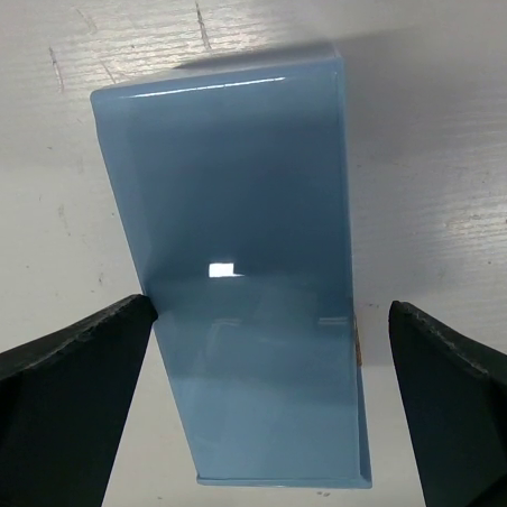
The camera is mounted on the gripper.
Operator: How wide does the box measure?
Robot: 70 mm
Operator: Need depth of the box from the camera.
Robot: 141 mm
